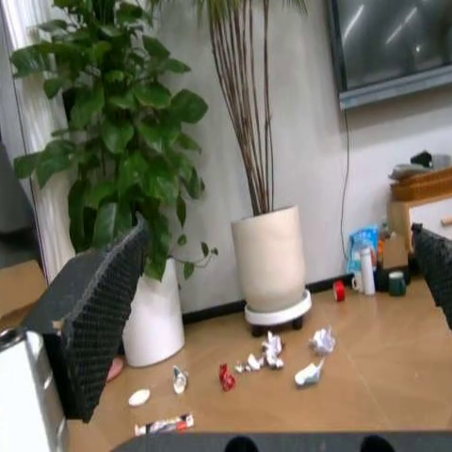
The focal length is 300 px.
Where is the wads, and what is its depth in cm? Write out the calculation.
Location: (311, 374)
Edges: (294, 382), (322, 368)
Size in pixels = sqrt((322 - 294)**2 + (382 - 368)**2) = 31 px
Real size ~ 11.4 cm
Depth = focal length * real size / size in pixels = 300 * 11.4 / 31 = 110.3 cm
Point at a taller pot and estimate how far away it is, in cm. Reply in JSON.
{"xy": [271, 264], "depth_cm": 158.9}
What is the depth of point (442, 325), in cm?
133.0
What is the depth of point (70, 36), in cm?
157.5
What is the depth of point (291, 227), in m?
1.616
